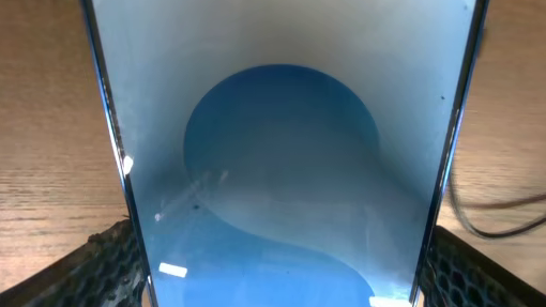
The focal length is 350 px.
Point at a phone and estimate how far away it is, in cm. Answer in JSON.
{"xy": [285, 34], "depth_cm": 6.9}
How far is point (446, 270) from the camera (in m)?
0.082
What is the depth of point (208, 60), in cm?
7.2
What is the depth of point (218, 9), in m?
0.068
